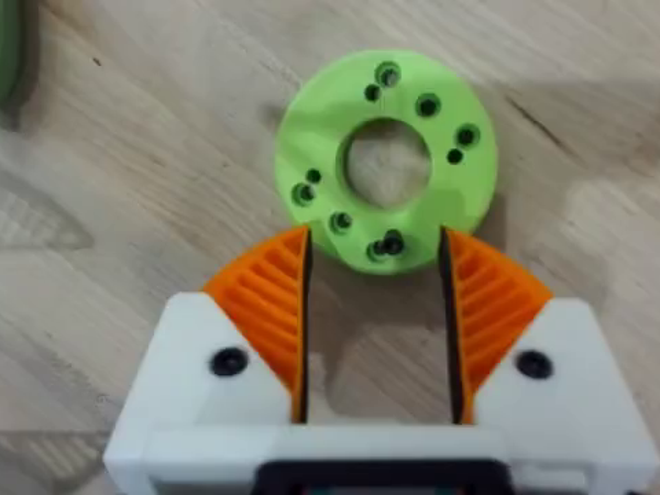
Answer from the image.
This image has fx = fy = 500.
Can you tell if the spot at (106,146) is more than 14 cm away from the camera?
Yes
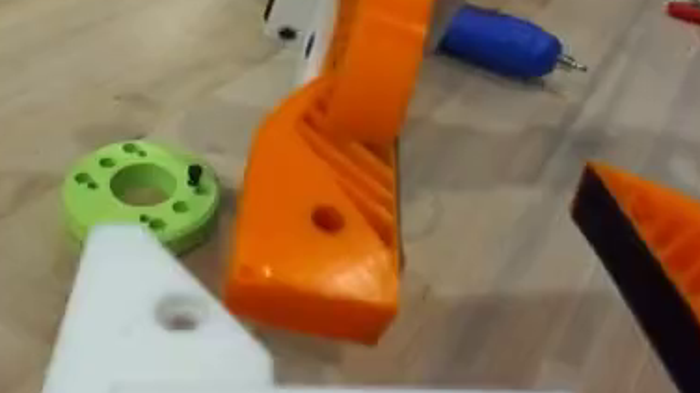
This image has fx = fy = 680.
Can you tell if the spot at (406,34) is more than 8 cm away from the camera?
Yes
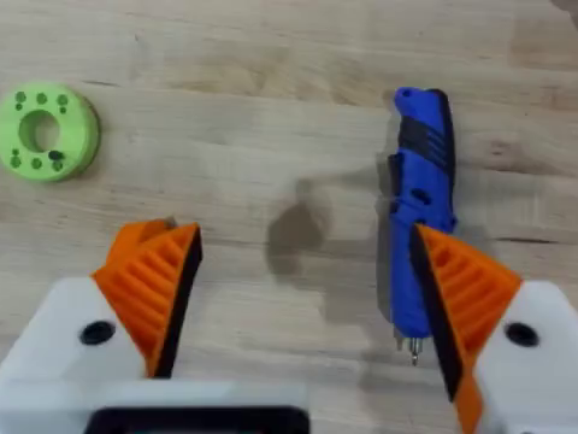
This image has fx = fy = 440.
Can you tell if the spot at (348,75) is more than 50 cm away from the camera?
No
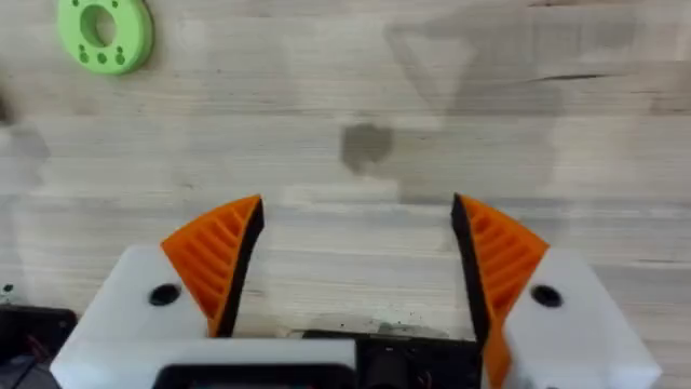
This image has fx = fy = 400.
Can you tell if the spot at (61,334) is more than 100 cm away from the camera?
No
